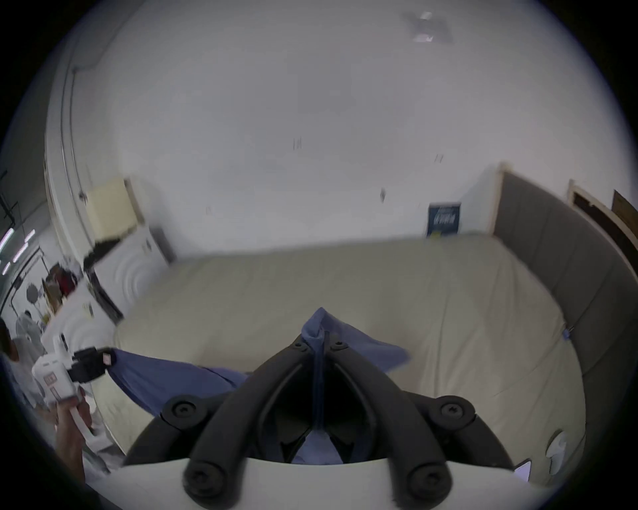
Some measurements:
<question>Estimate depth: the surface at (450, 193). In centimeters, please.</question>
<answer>76.2cm</answer>
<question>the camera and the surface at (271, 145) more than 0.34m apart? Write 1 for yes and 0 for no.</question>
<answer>1</answer>
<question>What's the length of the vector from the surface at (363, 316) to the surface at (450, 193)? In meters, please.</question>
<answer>0.758m</answer>
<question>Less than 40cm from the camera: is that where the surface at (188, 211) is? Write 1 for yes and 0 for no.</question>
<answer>0</answer>
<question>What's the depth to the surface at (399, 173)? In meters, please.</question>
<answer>0.750m</answer>
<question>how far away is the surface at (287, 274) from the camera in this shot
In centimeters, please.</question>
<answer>78.4cm</answer>
